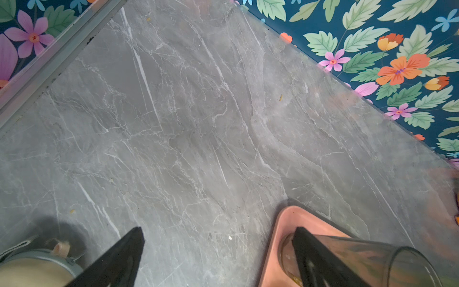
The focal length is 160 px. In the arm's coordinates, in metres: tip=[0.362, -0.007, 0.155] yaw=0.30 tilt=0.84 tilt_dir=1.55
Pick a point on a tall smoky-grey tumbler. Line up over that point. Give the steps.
Tall smoky-grey tumbler: pixel (372, 260)
Going straight down, the gripper lands at: (189, 215)
Error right in the image ≈ 0.142 m
Error up in the image ≈ -0.029 m
Image right, in the arm's axes = (cos(yaw), sin(yaw)) = (cos(0.30), sin(0.30)) = (0.955, 0.296)
Image up, in the arm's axes = (-sin(yaw), cos(yaw)) = (-0.296, 0.955)
Move = error right × image right + error up × image up = 0.142 × (0.955, 0.296) + (-0.029) × (-0.296, 0.955) = (0.144, 0.014) m
Target = tip + move = (0.362, -0.007) + (0.144, 0.014) = (0.506, 0.007) m
Length of the move = √(0.144² + 0.014²) = 0.145 m
Lined up before moving (within 0.02 m)? 0.145 ≥ 0.02, so no
